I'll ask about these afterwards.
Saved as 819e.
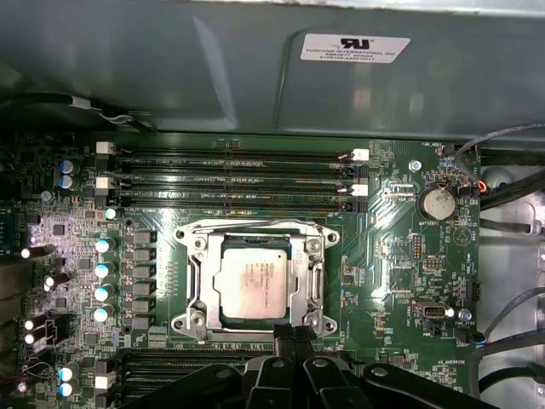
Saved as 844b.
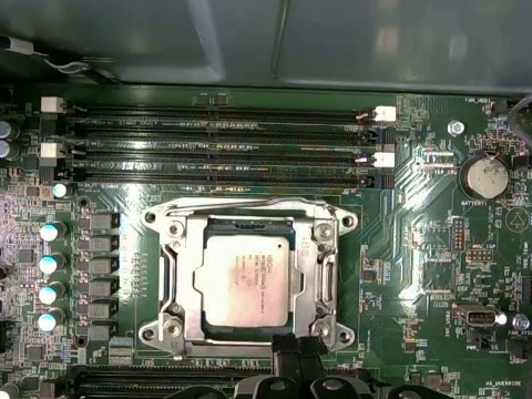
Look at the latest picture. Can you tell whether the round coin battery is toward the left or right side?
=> right
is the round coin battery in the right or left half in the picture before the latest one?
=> right
